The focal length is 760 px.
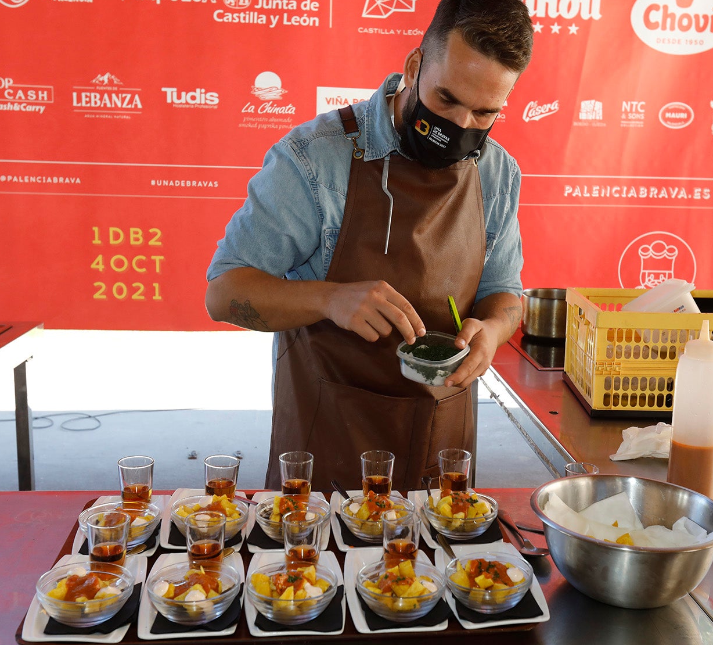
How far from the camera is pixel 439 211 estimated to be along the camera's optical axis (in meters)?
1.91

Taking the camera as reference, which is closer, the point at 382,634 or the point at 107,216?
the point at 382,634

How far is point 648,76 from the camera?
4.58 metres

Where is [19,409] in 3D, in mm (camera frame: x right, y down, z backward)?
(-1386, 357, -3109)

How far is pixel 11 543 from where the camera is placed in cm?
134

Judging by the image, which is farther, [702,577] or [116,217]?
[116,217]

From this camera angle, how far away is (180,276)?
4.54m

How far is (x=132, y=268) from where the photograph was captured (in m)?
4.52

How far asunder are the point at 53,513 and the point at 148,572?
345 mm

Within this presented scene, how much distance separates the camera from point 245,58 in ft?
14.4

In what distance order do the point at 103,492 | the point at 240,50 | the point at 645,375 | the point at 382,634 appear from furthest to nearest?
the point at 240,50, the point at 645,375, the point at 103,492, the point at 382,634

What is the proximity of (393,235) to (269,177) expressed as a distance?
0.33m

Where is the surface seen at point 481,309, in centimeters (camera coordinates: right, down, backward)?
(34, -4, -206)

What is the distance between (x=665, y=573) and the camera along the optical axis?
1110mm

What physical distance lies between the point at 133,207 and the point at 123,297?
54 centimetres

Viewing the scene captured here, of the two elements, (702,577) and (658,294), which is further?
(658,294)

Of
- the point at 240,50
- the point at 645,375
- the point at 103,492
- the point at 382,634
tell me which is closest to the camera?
the point at 382,634

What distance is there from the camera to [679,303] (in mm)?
2083

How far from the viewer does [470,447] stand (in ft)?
7.20

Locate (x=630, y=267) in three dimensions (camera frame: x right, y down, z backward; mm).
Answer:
(1728, -346, -4795)

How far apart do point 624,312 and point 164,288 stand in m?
3.16

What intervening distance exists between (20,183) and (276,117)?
1521 mm

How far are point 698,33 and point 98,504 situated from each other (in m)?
4.53
